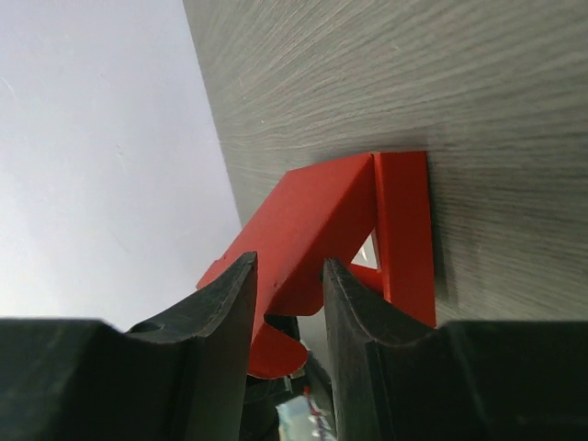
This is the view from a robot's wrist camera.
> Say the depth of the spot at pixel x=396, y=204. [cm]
15.2 centimetres
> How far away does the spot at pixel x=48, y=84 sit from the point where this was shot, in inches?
22.9 inches
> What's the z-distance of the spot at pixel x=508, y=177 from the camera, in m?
0.121 metres
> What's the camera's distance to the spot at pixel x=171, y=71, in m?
0.637 metres
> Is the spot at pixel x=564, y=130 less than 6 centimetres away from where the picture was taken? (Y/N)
N
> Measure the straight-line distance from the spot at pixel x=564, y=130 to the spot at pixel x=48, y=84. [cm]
70.6 centimetres
